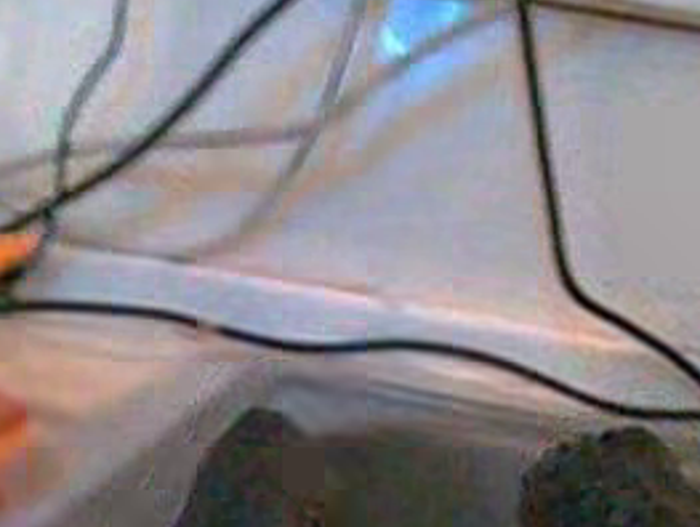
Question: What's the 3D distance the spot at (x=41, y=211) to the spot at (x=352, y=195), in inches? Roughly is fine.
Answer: Around 6in.

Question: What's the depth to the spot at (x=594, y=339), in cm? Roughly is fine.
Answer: It's 57cm away.

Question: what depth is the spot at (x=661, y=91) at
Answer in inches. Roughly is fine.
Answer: It's about 22in away.

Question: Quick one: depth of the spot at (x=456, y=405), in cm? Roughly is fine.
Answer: Maybe 50cm.

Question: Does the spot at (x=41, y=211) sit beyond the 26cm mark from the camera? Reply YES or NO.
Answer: YES.

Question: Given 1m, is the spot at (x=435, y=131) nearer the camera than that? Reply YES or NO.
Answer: YES.

